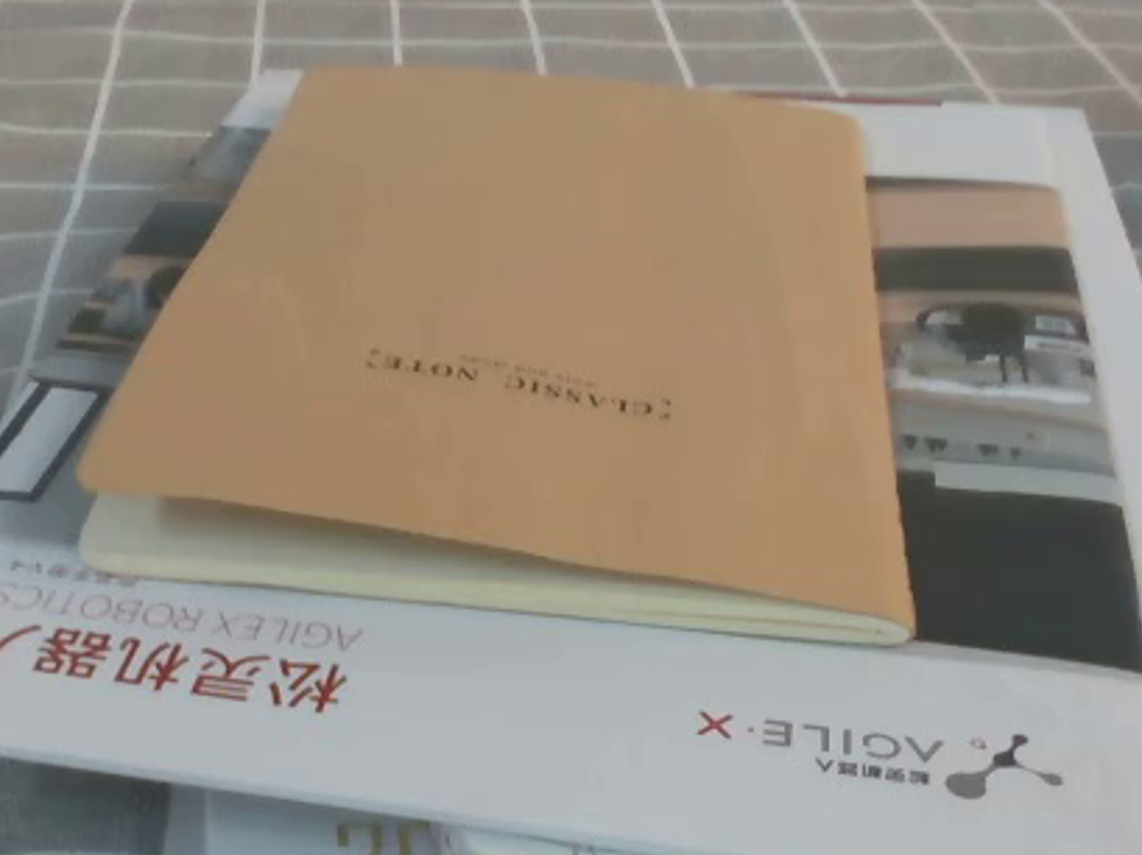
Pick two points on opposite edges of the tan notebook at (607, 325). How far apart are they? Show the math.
Physical size: about 14.3 cm
Edge pixels: (199, 257), (882, 371)
Size in the image = sqrt((882 - 199)^2 + (371 - 257)^2) = 692 px
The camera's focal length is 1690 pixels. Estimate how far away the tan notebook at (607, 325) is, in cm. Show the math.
Distance = focal length * physical size / size in the image = 1690 * 14.3 / 692 = 34.9 cm
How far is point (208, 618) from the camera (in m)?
0.300
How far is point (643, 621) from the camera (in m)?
0.291
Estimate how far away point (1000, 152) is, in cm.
43.0
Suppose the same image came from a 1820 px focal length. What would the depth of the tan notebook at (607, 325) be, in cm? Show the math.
Distance = focal length * physical size / size in the image = 1820 * 14.3 / 692 = 37.6 cm
